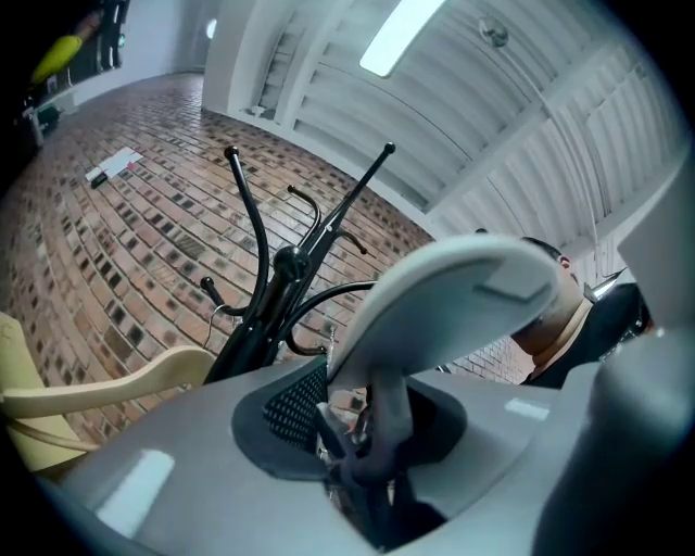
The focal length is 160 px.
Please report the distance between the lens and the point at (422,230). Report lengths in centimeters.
113.5 cm from the camera.
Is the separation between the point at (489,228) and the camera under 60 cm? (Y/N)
N
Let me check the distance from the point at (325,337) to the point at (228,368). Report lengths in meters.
Roughly 0.361 m.
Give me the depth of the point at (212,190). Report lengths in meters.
About 0.502 m.
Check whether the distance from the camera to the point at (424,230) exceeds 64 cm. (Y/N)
Y
